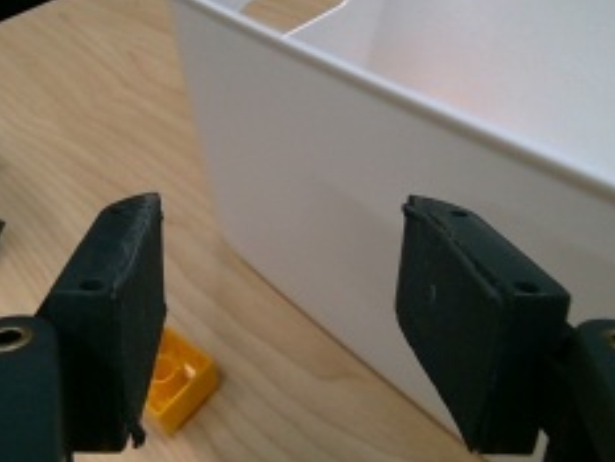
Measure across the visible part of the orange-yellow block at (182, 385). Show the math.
Physical size ≈ 3.7 cm
Edge pixels: (171, 434), (193, 344)
Apparent size = √((193 - 171)² + (434 - 344)²) = 93 px
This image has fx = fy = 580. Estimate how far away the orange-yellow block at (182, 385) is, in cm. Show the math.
Depth = focal length · physical size / apparent size = 580 · 3.7 / 93 = 23.1 cm
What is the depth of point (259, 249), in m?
0.263
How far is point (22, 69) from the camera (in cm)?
47.2
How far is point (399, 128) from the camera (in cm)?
14.2
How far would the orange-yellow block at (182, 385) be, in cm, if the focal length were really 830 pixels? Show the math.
Depth = focal length · physical size / apparent size = 830 · 3.7 / 93 = 33.0 cm
